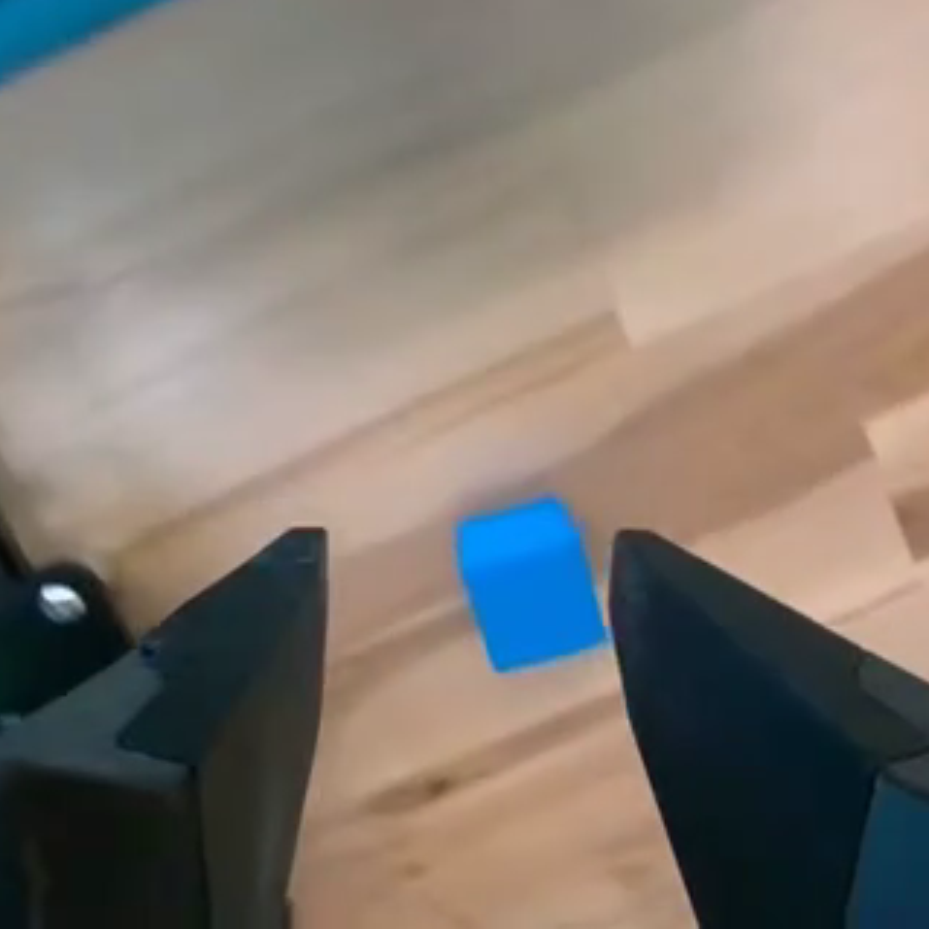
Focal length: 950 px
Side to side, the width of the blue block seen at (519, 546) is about 29 mm.
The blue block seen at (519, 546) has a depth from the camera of 231 mm.
